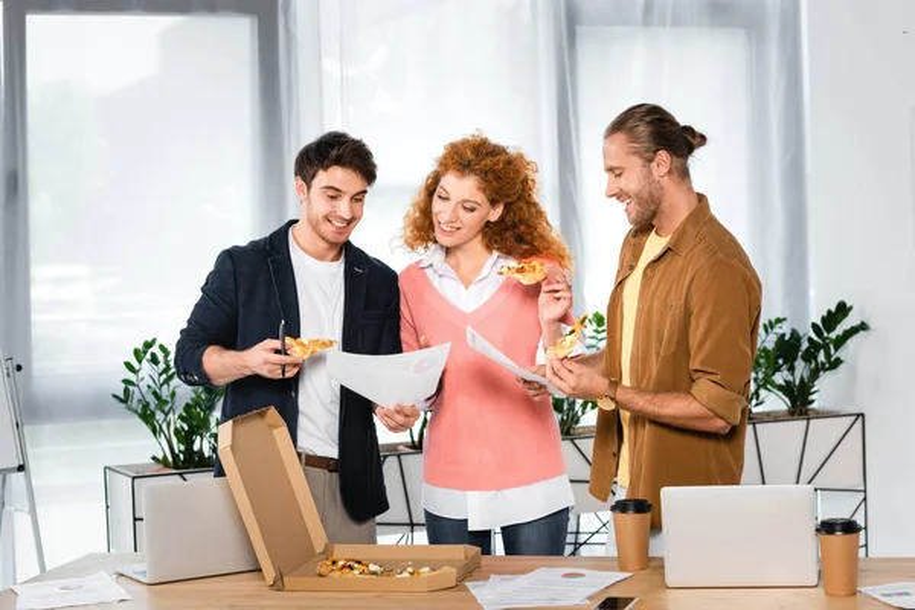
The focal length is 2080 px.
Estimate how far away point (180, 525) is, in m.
4.066
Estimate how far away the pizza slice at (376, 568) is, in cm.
402.7
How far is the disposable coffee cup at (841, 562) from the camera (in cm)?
362.7
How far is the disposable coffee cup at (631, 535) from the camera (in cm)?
397.5
